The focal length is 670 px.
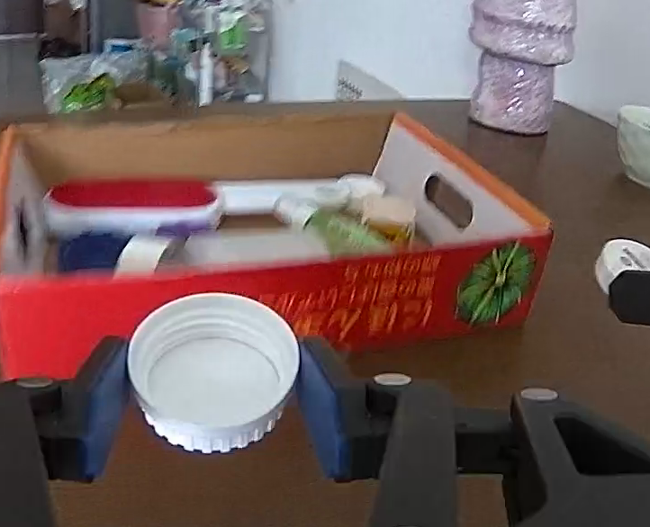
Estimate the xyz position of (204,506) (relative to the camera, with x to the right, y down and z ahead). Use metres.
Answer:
(-0.050, 0.109, 0.281)

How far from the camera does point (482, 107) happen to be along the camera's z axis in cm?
81.4

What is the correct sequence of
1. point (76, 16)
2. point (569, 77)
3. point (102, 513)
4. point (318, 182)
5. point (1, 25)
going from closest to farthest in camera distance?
point (102, 513)
point (318, 182)
point (569, 77)
point (76, 16)
point (1, 25)

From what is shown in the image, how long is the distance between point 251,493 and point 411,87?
4.236 ft

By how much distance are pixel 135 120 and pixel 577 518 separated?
706 millimetres

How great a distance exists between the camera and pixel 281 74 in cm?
216.1

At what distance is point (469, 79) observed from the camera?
4.137 feet

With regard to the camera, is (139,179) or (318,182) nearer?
(139,179)

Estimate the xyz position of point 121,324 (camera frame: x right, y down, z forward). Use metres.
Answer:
(-0.098, 0.031, 0.316)

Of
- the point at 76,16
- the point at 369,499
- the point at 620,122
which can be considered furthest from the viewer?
the point at 76,16

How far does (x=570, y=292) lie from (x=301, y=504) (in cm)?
28.1

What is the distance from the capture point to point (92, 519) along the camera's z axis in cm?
26.3

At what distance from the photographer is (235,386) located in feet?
0.455

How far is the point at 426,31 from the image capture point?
1.374 m

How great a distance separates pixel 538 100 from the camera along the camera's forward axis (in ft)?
2.578

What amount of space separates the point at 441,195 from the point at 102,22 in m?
2.916

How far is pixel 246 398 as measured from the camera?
0.136 m

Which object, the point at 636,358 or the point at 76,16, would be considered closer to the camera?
the point at 636,358

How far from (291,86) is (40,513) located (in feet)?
6.955

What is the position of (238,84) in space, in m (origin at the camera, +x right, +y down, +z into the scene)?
(-0.296, -0.623, 2.267)

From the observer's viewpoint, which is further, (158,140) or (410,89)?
(410,89)

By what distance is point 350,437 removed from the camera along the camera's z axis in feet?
0.335

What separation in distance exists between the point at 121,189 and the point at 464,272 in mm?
258
